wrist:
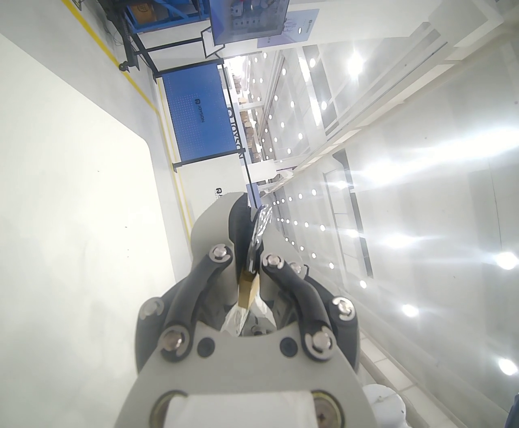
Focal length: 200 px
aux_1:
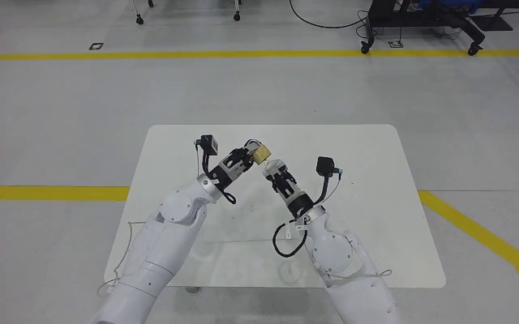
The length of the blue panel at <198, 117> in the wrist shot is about 1.54 meters.
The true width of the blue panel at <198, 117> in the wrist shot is 0.95 meters.
